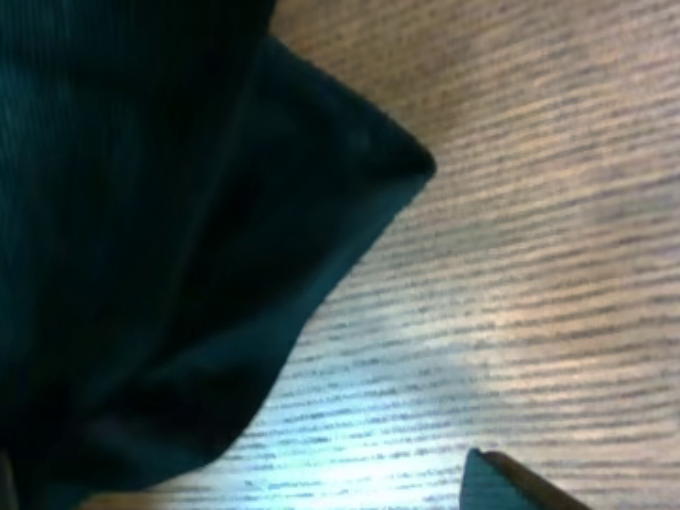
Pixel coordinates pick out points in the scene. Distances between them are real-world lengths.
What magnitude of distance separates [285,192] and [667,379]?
73 mm

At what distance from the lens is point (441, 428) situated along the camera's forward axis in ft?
0.410

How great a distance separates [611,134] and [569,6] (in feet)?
0.069

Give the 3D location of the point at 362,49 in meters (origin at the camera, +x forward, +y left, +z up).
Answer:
(0.110, -0.004, 0.036)

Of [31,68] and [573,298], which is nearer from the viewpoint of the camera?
[31,68]

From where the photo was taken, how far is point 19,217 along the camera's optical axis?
0.221 ft

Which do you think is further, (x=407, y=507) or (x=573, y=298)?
(x=407, y=507)

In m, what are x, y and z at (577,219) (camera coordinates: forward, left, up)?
(0.108, -0.039, 0.006)

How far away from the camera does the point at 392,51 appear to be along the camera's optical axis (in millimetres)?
109

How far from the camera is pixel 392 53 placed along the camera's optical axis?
0.109 m

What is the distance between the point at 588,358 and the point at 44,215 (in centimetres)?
9.3

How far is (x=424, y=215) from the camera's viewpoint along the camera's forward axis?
11.5 cm

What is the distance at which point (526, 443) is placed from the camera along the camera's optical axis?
0.396 feet

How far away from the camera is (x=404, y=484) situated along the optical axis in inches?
5.15

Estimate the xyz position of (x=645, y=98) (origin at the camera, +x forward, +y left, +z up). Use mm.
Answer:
(100, -46, 24)

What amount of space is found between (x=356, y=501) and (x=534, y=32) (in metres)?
0.099

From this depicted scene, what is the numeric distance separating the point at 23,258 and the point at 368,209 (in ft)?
0.206

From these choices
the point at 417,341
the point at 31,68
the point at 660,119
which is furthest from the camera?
the point at 417,341

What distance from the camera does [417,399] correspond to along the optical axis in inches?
4.91

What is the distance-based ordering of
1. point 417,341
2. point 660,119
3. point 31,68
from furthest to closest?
point 417,341 → point 660,119 → point 31,68

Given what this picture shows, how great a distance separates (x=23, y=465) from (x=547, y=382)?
90mm

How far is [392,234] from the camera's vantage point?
0.117m

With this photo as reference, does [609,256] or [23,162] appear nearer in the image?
[23,162]
